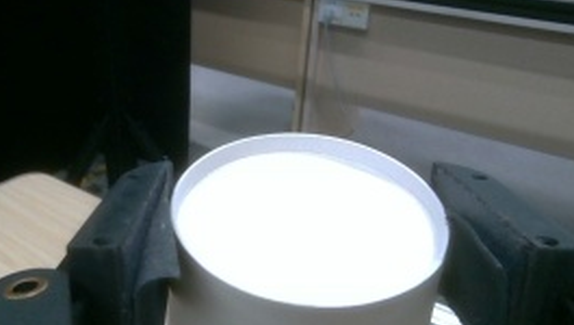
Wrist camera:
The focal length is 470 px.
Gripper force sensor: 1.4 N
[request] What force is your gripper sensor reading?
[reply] My gripper force sensor reads 1.4 N.
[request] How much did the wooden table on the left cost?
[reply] I can't tell what the table cost from this photo.
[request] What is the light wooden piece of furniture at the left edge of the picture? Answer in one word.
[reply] Table
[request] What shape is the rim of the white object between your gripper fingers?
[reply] The rim is round.
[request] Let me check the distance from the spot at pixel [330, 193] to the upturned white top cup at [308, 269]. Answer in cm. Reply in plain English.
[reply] Roughly 2.2 centimetres in a straight line.
